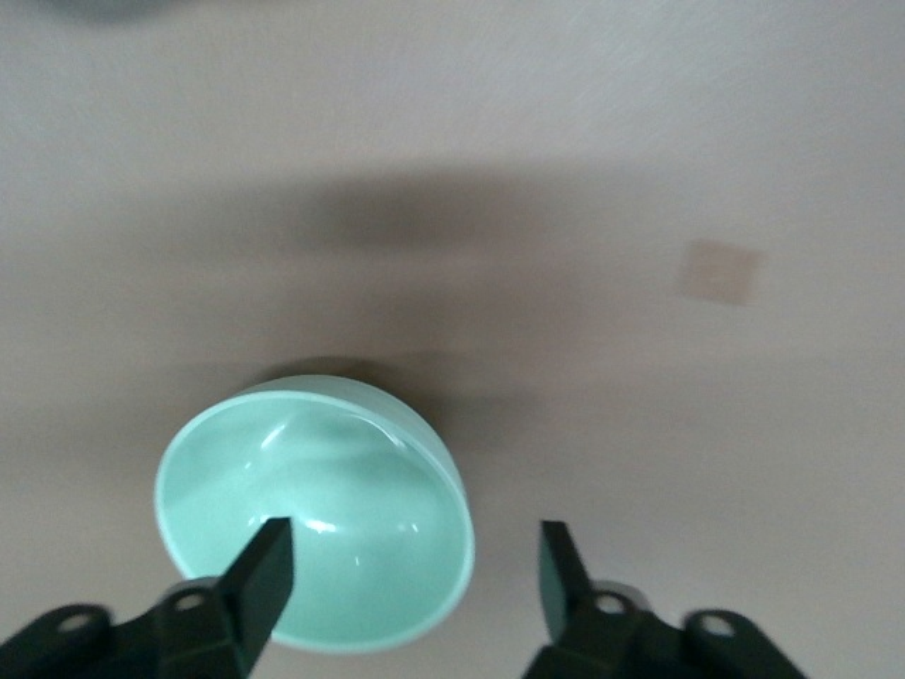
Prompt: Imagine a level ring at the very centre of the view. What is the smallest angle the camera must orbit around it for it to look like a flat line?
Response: around 67 degrees

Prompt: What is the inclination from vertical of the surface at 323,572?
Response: around 19 degrees

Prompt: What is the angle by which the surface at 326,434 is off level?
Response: around 14 degrees

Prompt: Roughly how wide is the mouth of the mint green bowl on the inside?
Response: around 114 millimetres

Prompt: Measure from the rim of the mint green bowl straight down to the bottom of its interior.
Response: around 54 millimetres

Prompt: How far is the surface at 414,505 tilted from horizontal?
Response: around 27 degrees

